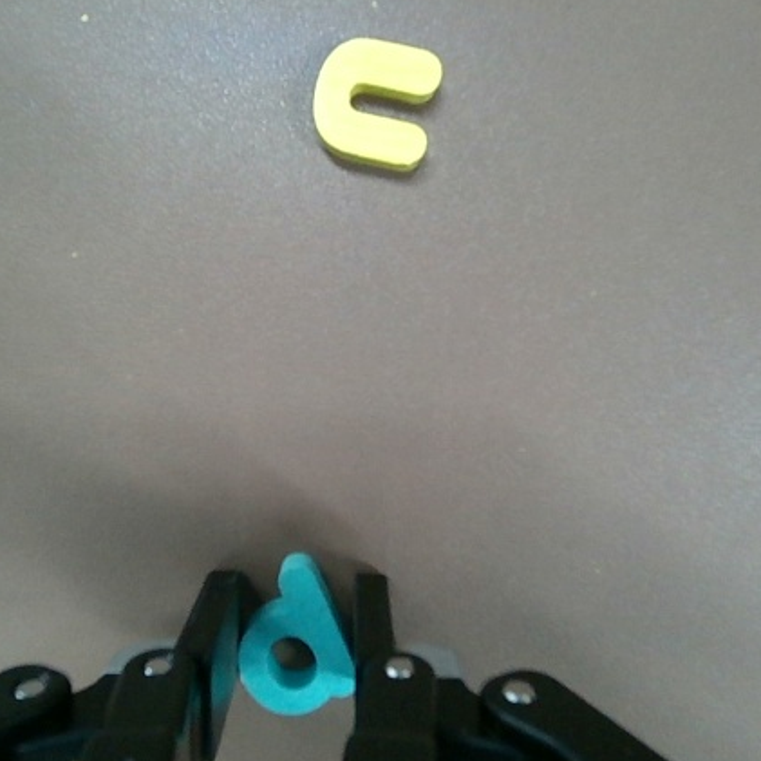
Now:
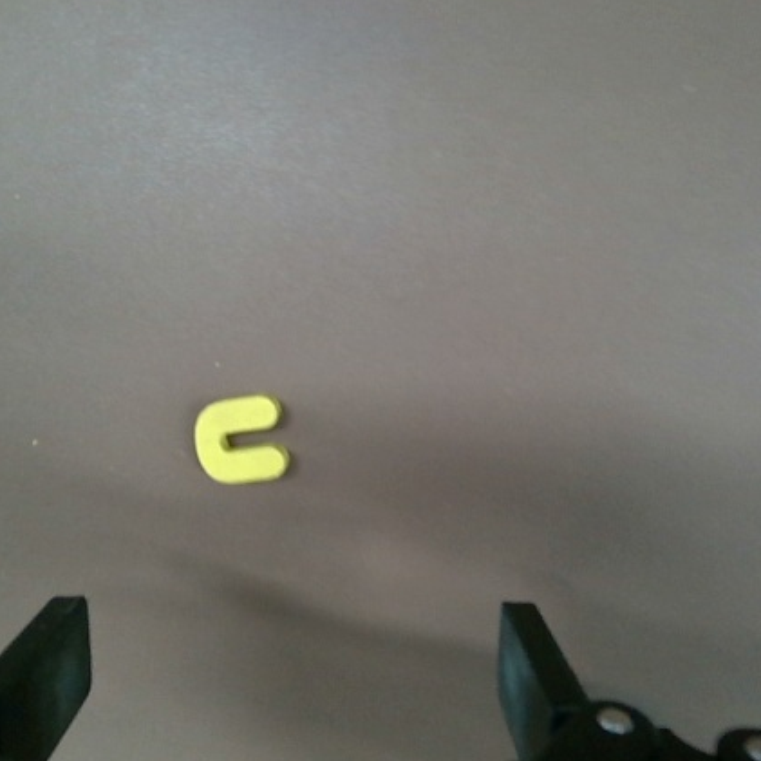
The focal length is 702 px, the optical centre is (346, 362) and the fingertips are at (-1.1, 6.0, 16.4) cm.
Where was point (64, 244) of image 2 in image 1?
out of view
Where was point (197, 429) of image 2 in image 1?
[328, 64]
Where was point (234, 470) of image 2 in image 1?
[353, 139]
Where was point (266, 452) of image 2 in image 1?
[407, 127]
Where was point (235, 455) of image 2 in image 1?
[364, 119]
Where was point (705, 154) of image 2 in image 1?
out of view
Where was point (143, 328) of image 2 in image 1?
out of view
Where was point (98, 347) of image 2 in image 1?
out of view
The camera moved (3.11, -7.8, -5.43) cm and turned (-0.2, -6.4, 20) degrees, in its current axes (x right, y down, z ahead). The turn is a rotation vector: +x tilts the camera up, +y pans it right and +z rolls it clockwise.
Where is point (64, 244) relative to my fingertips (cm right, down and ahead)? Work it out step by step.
Match in image 1: out of view, so can't triangulate
Depth ≈ 20.1 cm
Right of the camera = (x − centre x) × depth ÷ focal length = (64 − 346) × 20.1 ÷ 702 = -8.1 cm
Down from the camera = (y − centre y) × depth ÷ focal length = (244 − 362) × 20.1 ÷ 702 = -3.4 cm
From the fingertips = (right, down, depth) − fingertips = (-8.1, -3.4, 20.1) − (-1.1, 6.0, 16.4) = (-7.0, -9.4, 3.7) cm
Would the fingertips close on that exact spot? no
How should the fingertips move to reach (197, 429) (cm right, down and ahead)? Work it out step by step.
Match in image 1: (328, 64)
Lens distortion: small
With the camera's turn undone = (328, 64) rotated by (0.2, 6.4, -20) degrees = (304, 73)
Disparity in y = 73 − 429 = -356 px
Pixels from centre = 73 − 362 = -289 px
Depth = (focal length × move down − pixels from centre × move ahead) ÷ disparity = (702 × (-7.8) − (-289) × (-5.43)) ÷ (-356) = (-5475.6 − 1569.27) ÷ (-356) = -7044.87 ÷ (-356) = 19.8 cm
Right of the camera = (x − centre x) × depth ÷ focal length = (197 − 346) × 19.8 ÷ 702 = -4.2 cm
Down from the camera = (y − centre y) × depth ÷ focal length = (429 − 362) × 19.8 ÷ 702 = 1.9 cm
From the fingertips = (right, down, depth) − fingertips = (-4.2, 1.9, 19.8) − (-1.1, 6.0, 16.4) = (-3.1, -4.1, 3.4) cm
Would the fingertips close on that exact spot? no
